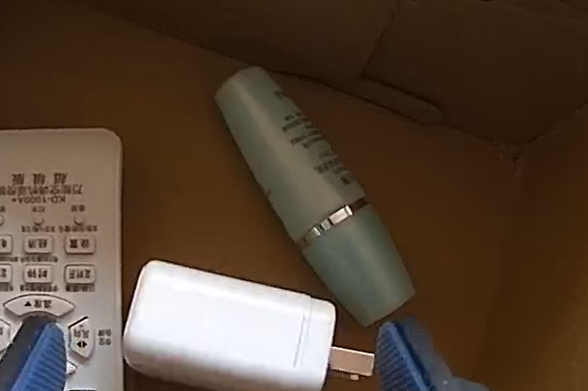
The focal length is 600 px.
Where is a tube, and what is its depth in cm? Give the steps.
Location: (313, 198)
Endpoints: (277, 217), (349, 172)
Apparent size = sqrt((349 - 277)**2 + (217 - 172)**2) = 85 px
Real size ~ 2.5 cm
Depth = focal length * real size / apparent size = 600 * 2.5 / 85 = 17.6 cm
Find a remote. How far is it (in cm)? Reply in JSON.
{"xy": [40, 202], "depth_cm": 16.4}
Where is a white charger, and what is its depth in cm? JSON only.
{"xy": [231, 345], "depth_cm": 13.9}
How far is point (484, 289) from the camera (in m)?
0.187
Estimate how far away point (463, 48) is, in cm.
16.1
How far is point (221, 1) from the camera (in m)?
0.181
